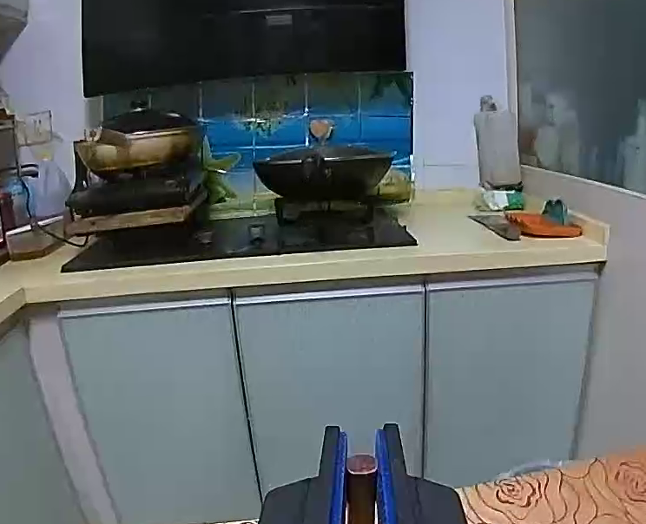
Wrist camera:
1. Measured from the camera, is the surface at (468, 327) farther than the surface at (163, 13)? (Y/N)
N
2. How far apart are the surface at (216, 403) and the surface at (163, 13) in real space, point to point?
Roughly 96.5 cm in a straight line.
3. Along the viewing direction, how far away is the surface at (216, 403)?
The surface at (216, 403) sits about 103.7 cm away.
